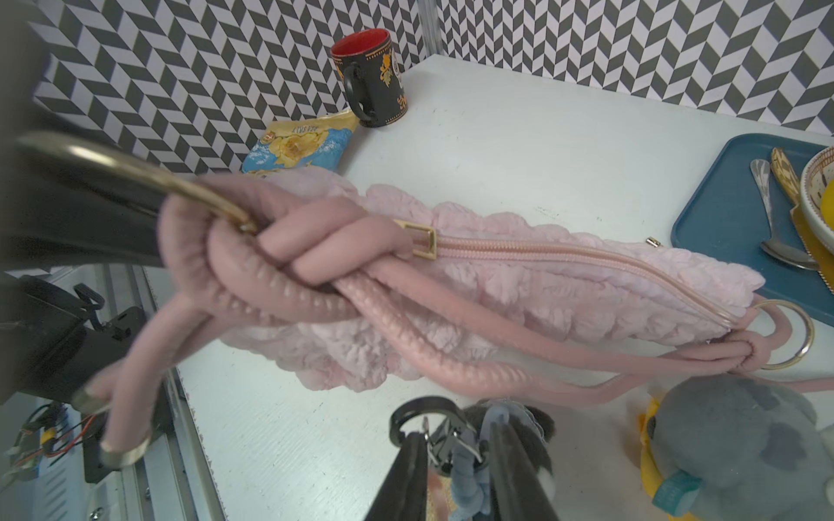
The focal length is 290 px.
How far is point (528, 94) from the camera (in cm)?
51.0
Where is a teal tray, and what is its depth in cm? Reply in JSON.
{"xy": [722, 229], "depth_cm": 29.5}
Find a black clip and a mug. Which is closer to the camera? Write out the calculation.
Black clip: at (444, 438), depth: about 9.2 cm
Mug: at (363, 55), depth: about 43.5 cm
Comparison: 9.2 < 43.5
Closer: black clip
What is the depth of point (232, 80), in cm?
48.2
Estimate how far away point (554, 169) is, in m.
0.387
